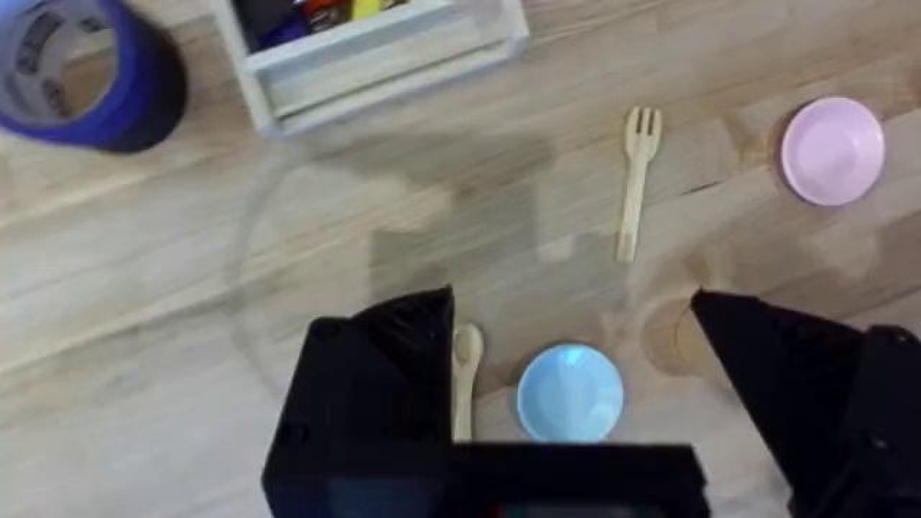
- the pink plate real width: 7.9 cm
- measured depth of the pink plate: 39.3 cm
